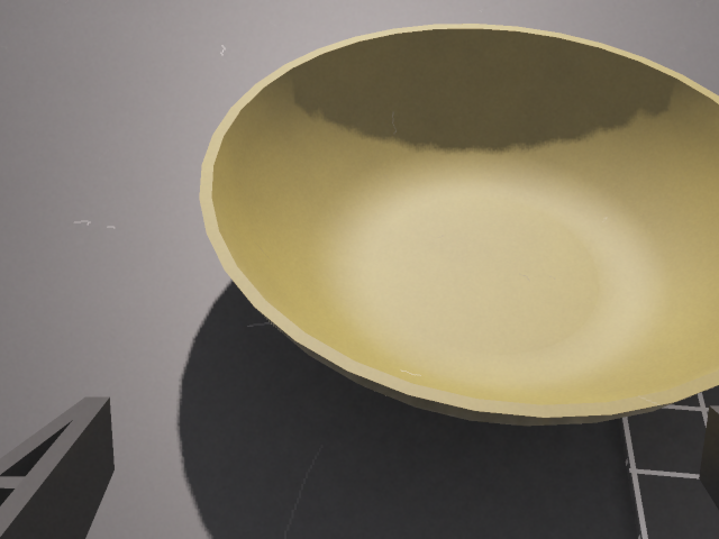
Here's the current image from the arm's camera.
The bowl at (509,222) sits 26.4 centimeters from the camera.
The camera is separated from the spot at (351,199) by 26.5 centimeters.
Of the spot at (394,119) and the spot at (71,54), the camera is farther from the spot at (71,54).
The distance from the spot at (449,221) to the bowl at (509,222) is 1.8 centimeters.
The straight-line distance between the spot at (658,523) and the spot at (255,89) is 15.3 centimeters.
The picture puts the spot at (255,89) at a depth of 25.1 centimeters.
